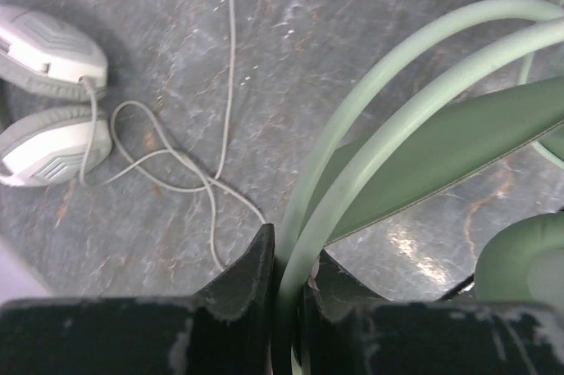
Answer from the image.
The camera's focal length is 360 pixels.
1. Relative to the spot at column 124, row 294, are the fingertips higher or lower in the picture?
higher
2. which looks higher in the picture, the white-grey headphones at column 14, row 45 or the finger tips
the white-grey headphones at column 14, row 45
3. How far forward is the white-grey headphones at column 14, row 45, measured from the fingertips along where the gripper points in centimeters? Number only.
20.1
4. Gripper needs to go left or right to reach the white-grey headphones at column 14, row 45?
left
